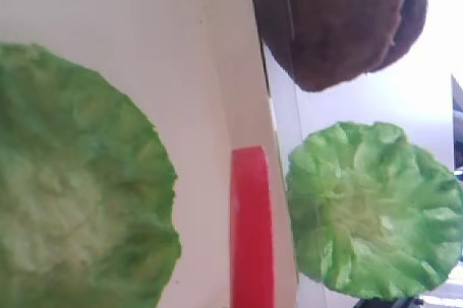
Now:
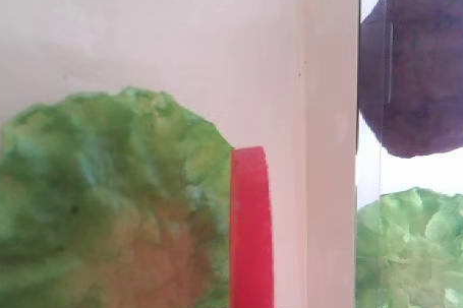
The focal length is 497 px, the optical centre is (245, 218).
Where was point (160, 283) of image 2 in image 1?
[68, 229]
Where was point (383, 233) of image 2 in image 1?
[316, 171]
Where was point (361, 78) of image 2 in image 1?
[266, 22]
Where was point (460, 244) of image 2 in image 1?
[386, 171]
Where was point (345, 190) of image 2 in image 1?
[265, 132]
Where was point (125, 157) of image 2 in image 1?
[6, 110]
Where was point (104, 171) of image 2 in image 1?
out of view
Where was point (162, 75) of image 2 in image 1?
[47, 36]
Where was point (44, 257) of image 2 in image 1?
out of view
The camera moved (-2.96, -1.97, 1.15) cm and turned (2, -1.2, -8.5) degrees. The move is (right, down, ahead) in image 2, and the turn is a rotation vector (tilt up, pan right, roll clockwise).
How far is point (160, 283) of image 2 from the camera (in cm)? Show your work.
Match in image 1: (68, 229)
Lens distortion: small
Corrected for the turn = (68, 229) rotated by (-2, 1.2, 8.5) degrees = (79, 221)
Disparity in x = 79 - 160 = -81 px
Pixels from centre = 79 - 245 = -166 px
Depth = (focal length * move right - pixels from centre * move ahead) / disparity = (497 * (-2.96) - (-166) * 1.15) / (-81) = (-1471.12 - (-190.9)) / (-81) = -1280.22 / (-81) = 15.8 cm
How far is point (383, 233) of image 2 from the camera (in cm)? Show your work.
Match in image 1: (316, 171)
Lens distortion: small
Corrected for the turn = (316, 171) rotated by (-2, 1.2, 8.5) degrees = (331, 200)
Disparity in x = 331 - 383 = -52 px
Pixels from centre = 331 - 245 = 86 px
Depth = (focal length * move right - pixels from centre * move ahead) / disparity = (497 * (-2.96) - 86 * 1.15) / (-52) = (-1471.12 - 98.9) / (-52) = -1570.02 / (-52) = 30.2 cm
